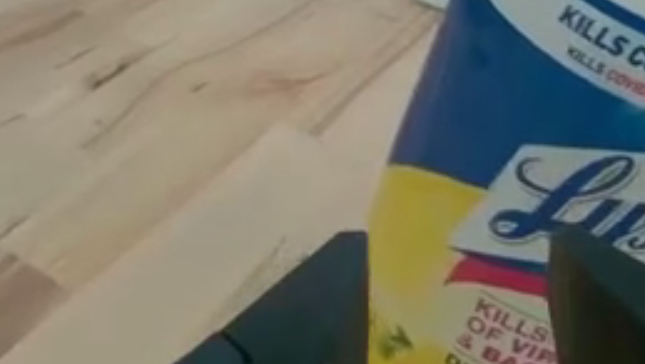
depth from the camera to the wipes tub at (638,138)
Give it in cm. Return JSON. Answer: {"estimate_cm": 17.8}
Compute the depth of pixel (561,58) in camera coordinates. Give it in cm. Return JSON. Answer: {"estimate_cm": 17.9}
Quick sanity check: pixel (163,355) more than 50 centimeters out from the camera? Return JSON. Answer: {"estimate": false}
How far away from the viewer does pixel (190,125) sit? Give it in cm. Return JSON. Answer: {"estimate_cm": 39.2}
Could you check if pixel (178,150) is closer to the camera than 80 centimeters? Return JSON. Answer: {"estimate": true}
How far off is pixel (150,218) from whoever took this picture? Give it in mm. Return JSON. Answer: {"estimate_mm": 343}
